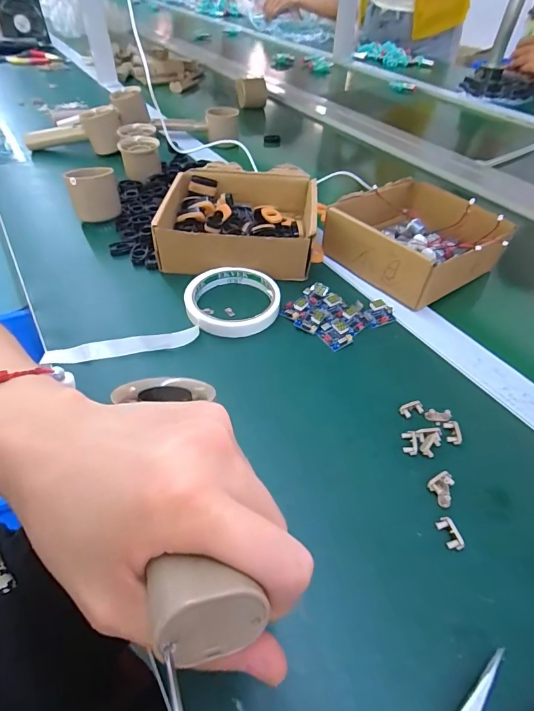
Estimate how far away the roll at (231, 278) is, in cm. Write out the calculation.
Edge pixels: (183, 302), (280, 302)
Actual span ≈ 9.6 cm
Apparent span = 280 − 183 = 97 px
Focal length ≈ 390 px
Distance from the camera = focal length × actual span ÷ apparent span = 390 × 9.6 ÷ 97 = 38.6 cm
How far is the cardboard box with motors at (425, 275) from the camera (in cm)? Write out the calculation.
Edge pixels: (344, 196), (480, 277)
Actual span ≈ 17.7 cm
Apparent span = √((480 − 344)² + (277 − 196)²) = 158 px
Distance from the camera = focal length × actual span ÷ apparent span = 390 × 17.7 ÷ 158 = 43.7 cm
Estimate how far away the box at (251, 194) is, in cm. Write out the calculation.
Edge pixels: (151, 224), (317, 222)
Actual span ≈ 19.2 cm
Apparent span = √((317 − 151)² + (224 − 222)²) = 166 px
Distance from the camera = focal length × actual span ÷ apparent span = 390 × 19.2 ÷ 166 = 45.1 cm
